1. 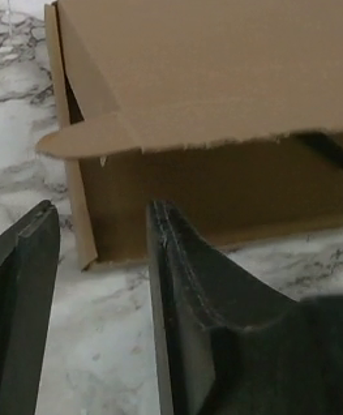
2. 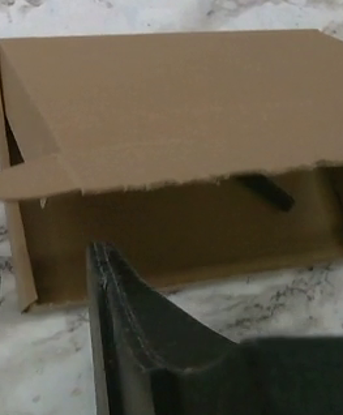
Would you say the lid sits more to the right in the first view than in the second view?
yes
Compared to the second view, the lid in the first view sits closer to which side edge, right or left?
right
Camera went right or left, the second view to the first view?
left
